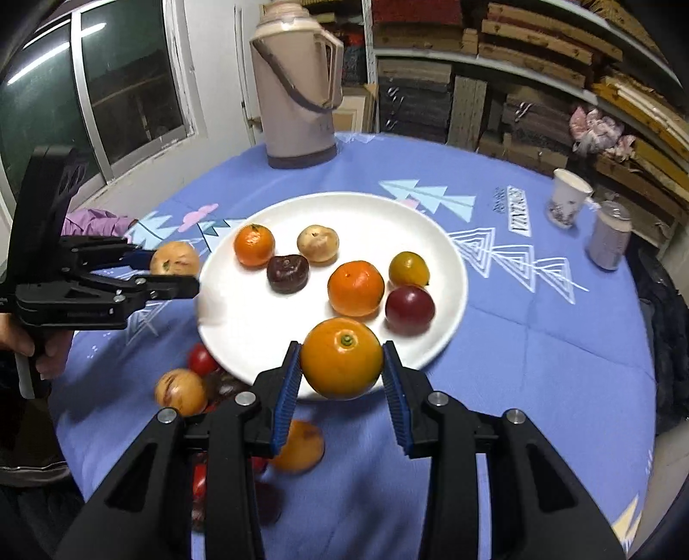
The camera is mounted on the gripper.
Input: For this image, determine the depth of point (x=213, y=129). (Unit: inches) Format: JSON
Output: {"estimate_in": 47}
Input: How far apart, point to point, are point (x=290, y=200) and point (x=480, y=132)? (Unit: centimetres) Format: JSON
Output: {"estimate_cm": 129}
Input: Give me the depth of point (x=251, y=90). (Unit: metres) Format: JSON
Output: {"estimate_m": 1.21}
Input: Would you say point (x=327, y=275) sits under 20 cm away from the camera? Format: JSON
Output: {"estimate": false}
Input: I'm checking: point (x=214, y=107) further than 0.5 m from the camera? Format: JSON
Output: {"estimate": true}
